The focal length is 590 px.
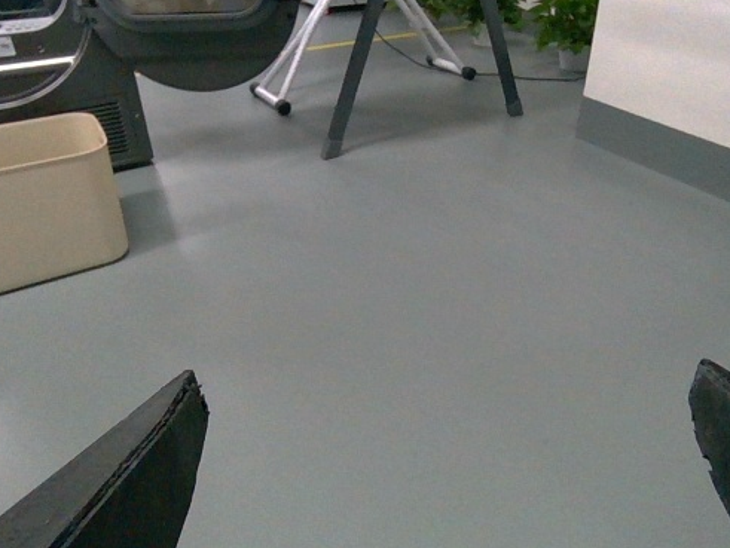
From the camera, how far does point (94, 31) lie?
1.31m

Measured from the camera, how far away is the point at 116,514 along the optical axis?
75 mm

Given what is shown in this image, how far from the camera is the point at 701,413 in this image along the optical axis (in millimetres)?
95

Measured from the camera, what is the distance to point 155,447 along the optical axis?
3.30 inches

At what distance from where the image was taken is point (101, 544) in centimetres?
7.3

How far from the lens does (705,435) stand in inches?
3.72

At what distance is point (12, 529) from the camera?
0.228 ft

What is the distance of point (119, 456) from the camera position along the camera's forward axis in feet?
0.26
